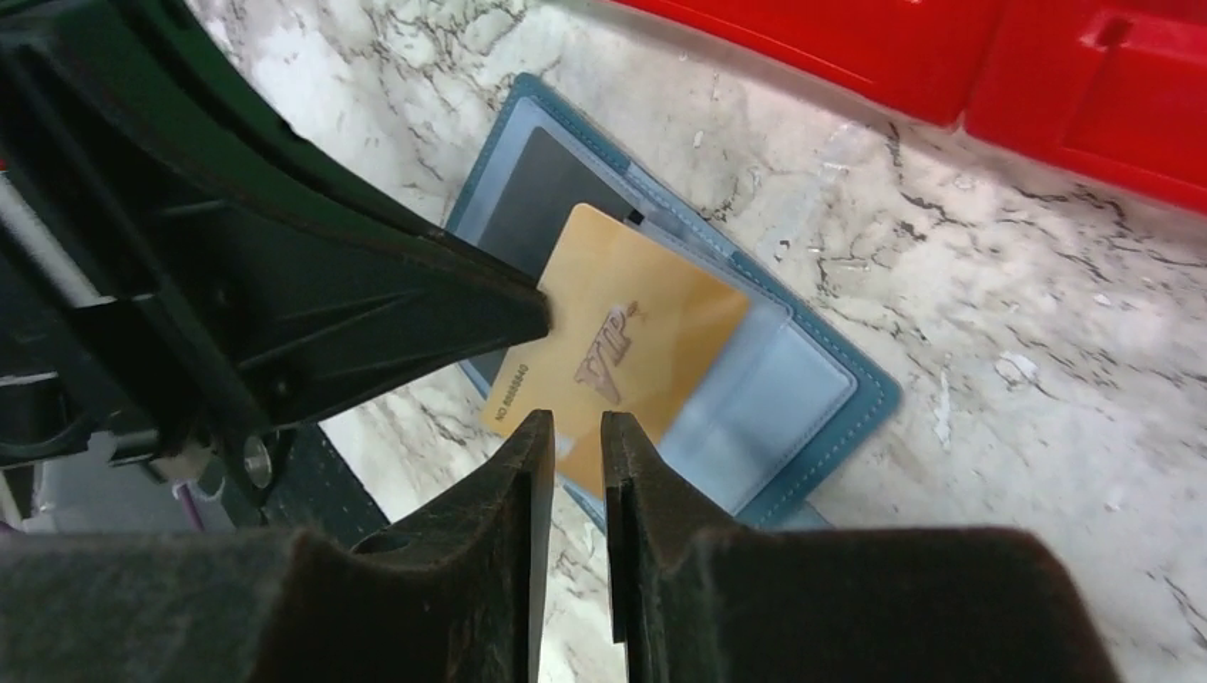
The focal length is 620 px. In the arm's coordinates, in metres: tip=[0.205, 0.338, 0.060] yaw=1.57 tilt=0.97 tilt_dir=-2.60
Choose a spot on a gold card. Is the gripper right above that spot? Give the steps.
Gold card: at (646, 316)
Spot straight below the gripper: (663, 398)
Gap right in the image: about -0.001 m
Gap up in the image: about 0.024 m
Image right, in the arm's axes = (cos(yaw), sin(yaw)) = (cos(1.57), sin(1.57)) = (0.001, 1.000)
Image up, in the arm's axes = (-sin(yaw), cos(yaw)) = (-1.000, 0.001)
Move = gap right * image right + gap up * image up = -0.001 * (0.001, 1.000) + 0.024 * (-1.000, 0.001) = (-0.024, -0.001) m
New position = tip + move = (0.205, 0.338) + (-0.024, -0.001) = (0.181, 0.337) m
Distance to move = sqrt((-0.024)^2 + (-0.001)^2) = 0.024 m
Lined up (within 0.02 m)? 0.024 >= 0.02, so no
